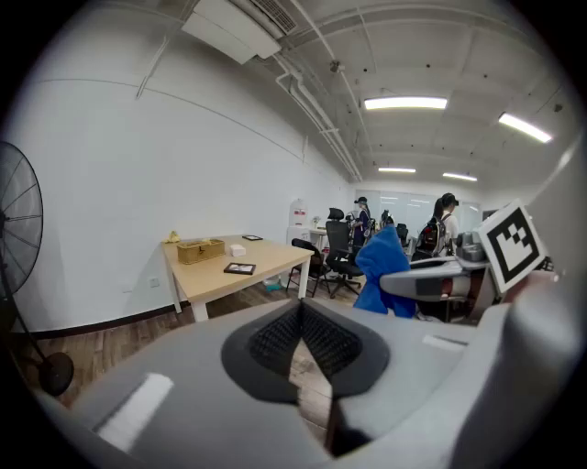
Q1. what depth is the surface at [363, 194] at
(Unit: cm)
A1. I'd estimate 467.6 cm.

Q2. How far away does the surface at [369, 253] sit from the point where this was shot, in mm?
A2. Somewhere near 184 mm.

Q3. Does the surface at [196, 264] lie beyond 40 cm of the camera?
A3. yes

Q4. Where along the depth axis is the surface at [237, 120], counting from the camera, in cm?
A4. The depth is 130.3 cm.

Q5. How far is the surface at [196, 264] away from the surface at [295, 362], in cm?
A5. ~95.6 cm

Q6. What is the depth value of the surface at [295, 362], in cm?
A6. I'd say 78.5 cm.

